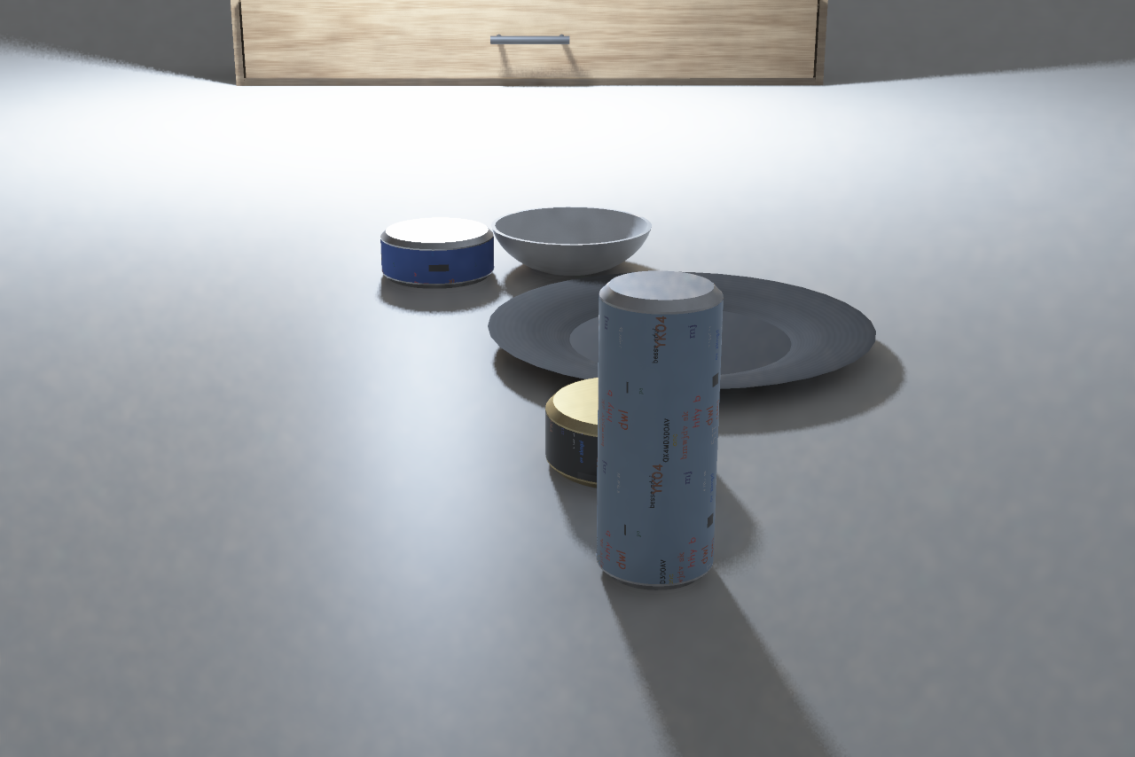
> Depth of the can at x=658, y=427 from the viewer?
(1) 0.643 meters
(2) 0.167 meters
(3) 0.410 meters
(4) 0.262 meters
1
> Say the depth of the bowl at x=571, y=231.
(1) 1.221 meters
(2) 2.010 meters
1
> For this photo, is the spot at pixel x=764, y=322 or the spot at pixel x=593, y=487 closer to the camera?
(1) the spot at pixel x=764, y=322
(2) the spot at pixel x=593, y=487
2
> what's the gap in depth from the spot at pixel x=608, y=485 to the spot at pixel x=520, y=311
(1) 0.075 meters
(2) 0.164 meters
(3) 0.784 meters
(4) 0.359 meters
4
> Now find how far the can at x=658, y=427 is from the bowl at x=571, y=231.
(1) 1.531 meters
(2) 0.955 meters
(3) 0.595 meters
3
> Measure the straight-line distance from the spot at pixel x=764, y=322 to the spot at pixel x=538, y=399.
(1) 0.358 meters
(2) 0.206 meters
2
